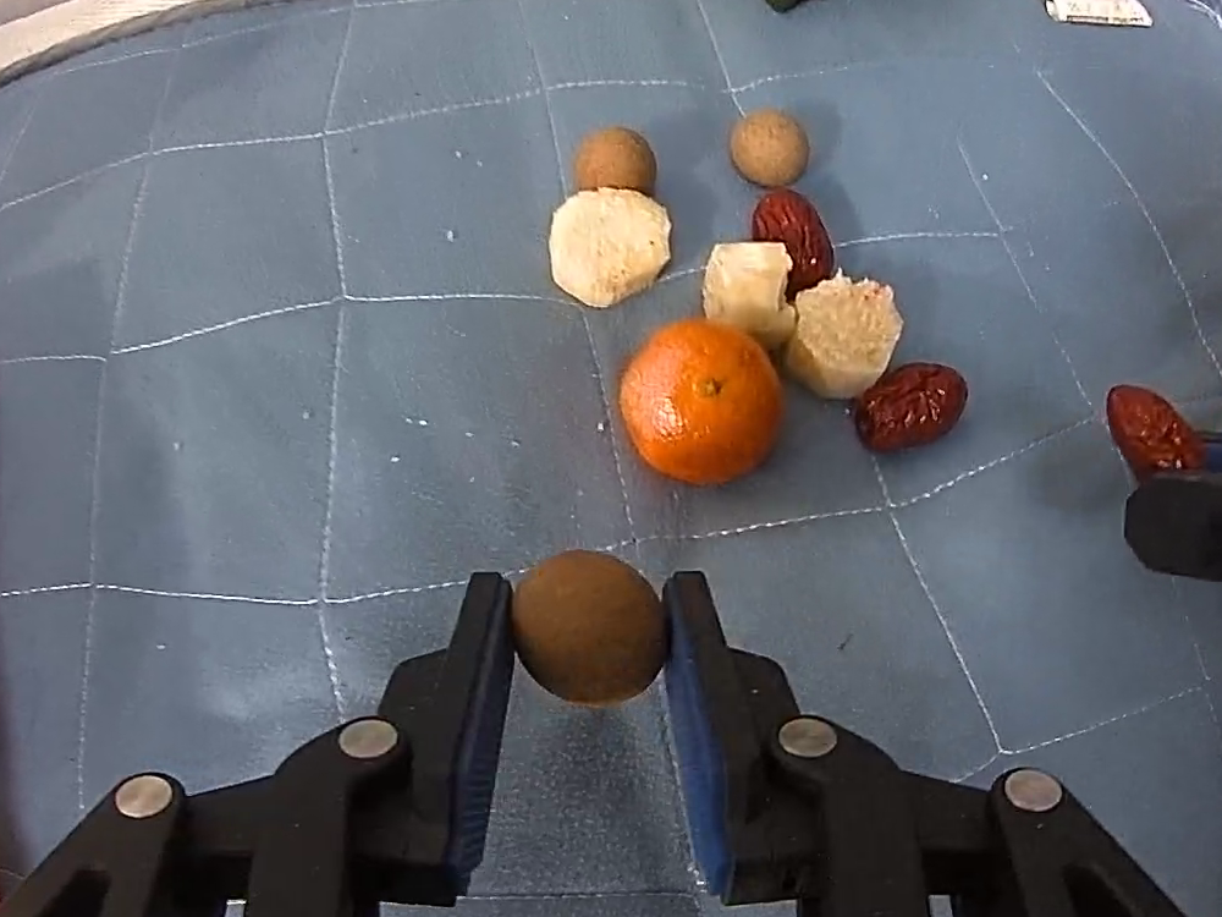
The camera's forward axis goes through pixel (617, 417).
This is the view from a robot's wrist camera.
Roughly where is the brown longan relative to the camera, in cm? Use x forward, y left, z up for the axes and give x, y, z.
[10.7, -0.1, -3.3]
